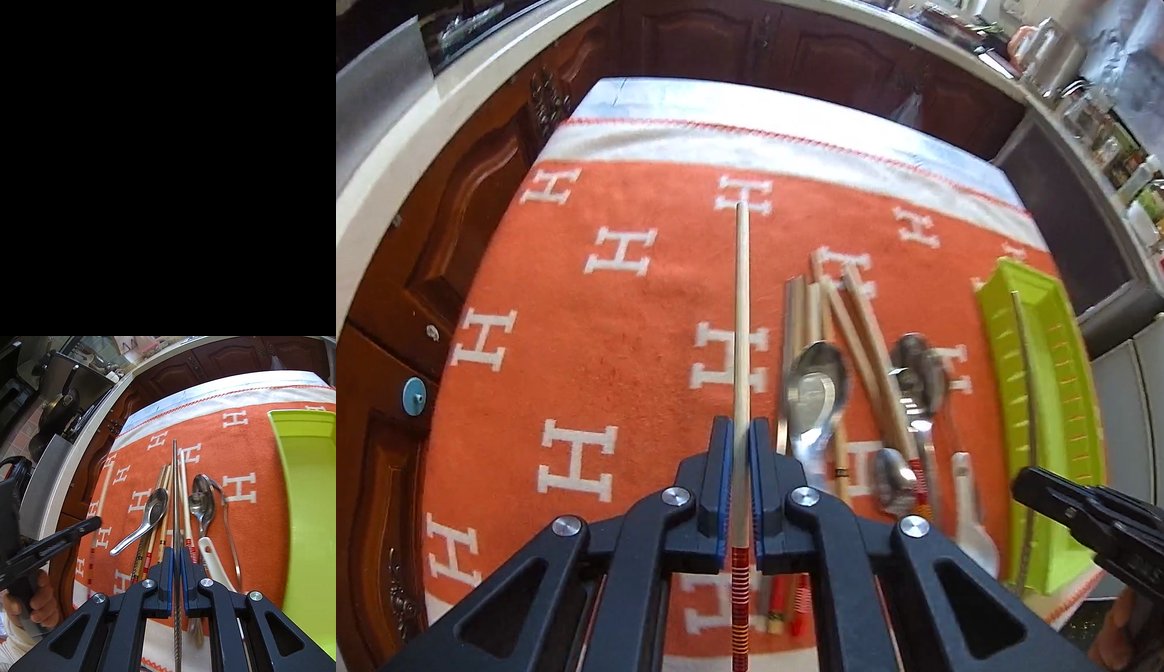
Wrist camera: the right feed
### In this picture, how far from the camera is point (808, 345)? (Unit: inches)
About 9.4 in from the camera.

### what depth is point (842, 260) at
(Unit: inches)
It's 11.0 in away.

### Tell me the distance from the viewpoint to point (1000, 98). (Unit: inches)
It's about 25.5 in away.

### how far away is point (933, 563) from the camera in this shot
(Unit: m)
Looks like 0.055 m.

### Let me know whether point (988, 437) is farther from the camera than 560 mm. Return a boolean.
False

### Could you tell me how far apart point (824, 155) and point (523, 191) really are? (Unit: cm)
It comes to 30.3 cm.

